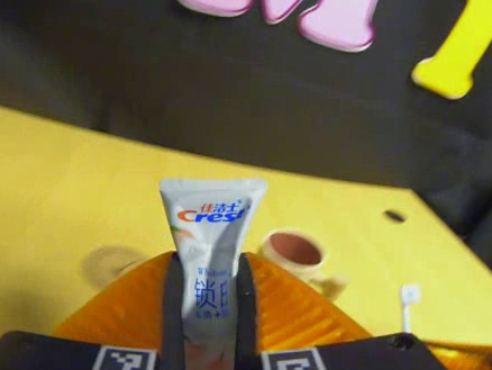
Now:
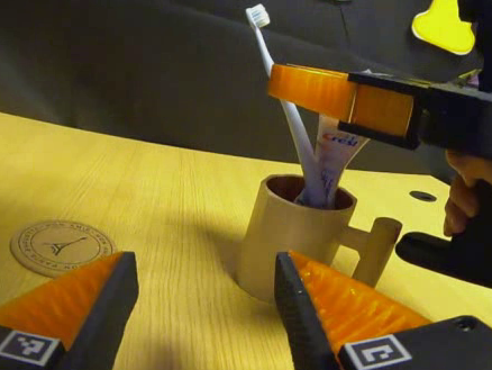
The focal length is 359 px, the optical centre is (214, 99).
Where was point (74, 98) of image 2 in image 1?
[106, 112]
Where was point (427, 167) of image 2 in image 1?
[406, 182]
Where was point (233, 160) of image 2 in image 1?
[243, 170]
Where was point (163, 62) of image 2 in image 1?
[187, 90]
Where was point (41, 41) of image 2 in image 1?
[77, 64]
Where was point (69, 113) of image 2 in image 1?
[100, 123]
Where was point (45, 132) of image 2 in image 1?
[81, 142]
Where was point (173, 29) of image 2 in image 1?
[199, 65]
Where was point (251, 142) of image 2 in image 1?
[255, 157]
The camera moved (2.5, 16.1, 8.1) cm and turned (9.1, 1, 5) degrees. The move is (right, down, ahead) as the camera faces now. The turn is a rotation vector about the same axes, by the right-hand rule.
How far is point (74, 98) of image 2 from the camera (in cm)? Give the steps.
Same point in image 1: (106, 112)
Lens distortion: too large to triangulate
Estimated depth ≈ 59.8 cm
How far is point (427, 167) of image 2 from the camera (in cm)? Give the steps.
Same point in image 1: (406, 182)
Lens distortion: too large to triangulate
Estimated depth ≈ 71.4 cm
